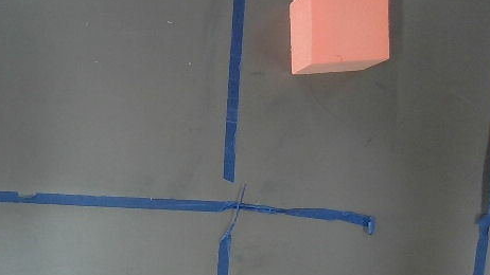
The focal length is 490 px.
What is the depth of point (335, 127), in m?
0.440
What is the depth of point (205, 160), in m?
0.443
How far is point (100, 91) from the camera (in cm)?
43.5
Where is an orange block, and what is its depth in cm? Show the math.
Pixel: (337, 16)
Opposite edges: (291, 27), (388, 24)
Size in pixels = sqrt((388 - 291)**2 + (27 - 24)**2) = 97 px
Real size ~ 7.8 cm
Depth = focal length * real size / size in pixels = 490 * 7.8 / 97 = 39.4 cm
